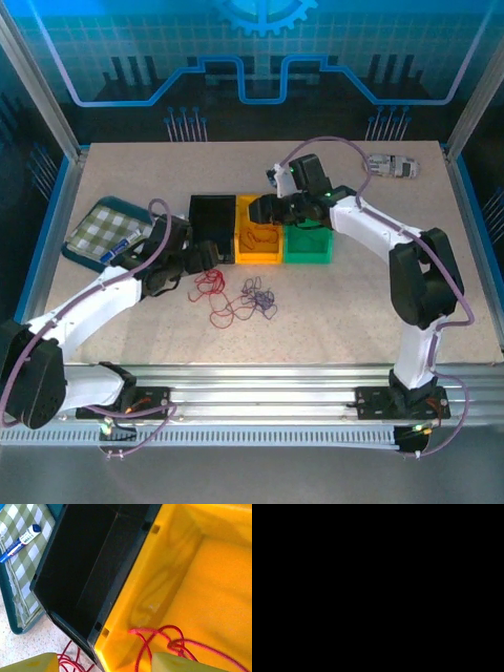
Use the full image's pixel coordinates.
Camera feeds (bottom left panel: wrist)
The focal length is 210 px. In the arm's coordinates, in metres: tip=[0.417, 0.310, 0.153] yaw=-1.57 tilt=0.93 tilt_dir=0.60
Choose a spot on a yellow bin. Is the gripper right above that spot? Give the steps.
Yellow bin: at (214, 577)
Going straight down, the gripper lands at: (192, 651)
Offset right in the image ≈ 0.028 m
Offset up in the image ≈ 0.066 m
Image right, in the arm's axes = (cos(yaw), sin(yaw)) = (cos(-1.57), sin(-1.57)) = (0.001, -1.000)
Image up, in the arm's axes = (-sin(yaw), cos(yaw)) = (1.000, 0.001)
Move = offset right × image right + offset up × image up = 0.028 × (0.001, -1.000) + 0.066 × (1.000, 0.001) = (0.066, -0.028) m
New position = tip + move = (0.417, 0.310) + (0.066, -0.028) = (0.483, 0.282) m
Length of the move = √(0.066² + (-0.028)²) = 0.072 m
Lined up (within 0.02 m)? 0.072 ≥ 0.02, so no
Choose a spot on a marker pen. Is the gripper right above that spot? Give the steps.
Marker pen: at (20, 543)
Going straight down, the gripper lands at: (192, 651)
Offset right in the image ≈ -0.281 m
Offset up in the image ≈ 0.189 m
Image right, in the arm's axes = (cos(yaw), sin(yaw)) = (cos(-1.57), sin(-1.57)) = (0.001, -1.000)
Image up, in the arm's axes = (-sin(yaw), cos(yaw)) = (1.000, 0.001)
Move = offset right × image right + offset up × image up = -0.281 × (0.001, -1.000) + 0.189 × (1.000, 0.001) = (0.189, 0.281) m
New position = tip + move = (0.417, 0.310) + (0.189, 0.281) = (0.606, 0.591) m
Length of the move = √(0.189² + 0.281²) = 0.339 m
Lined up (within 0.02 m)? 0.339 ≥ 0.02, so no
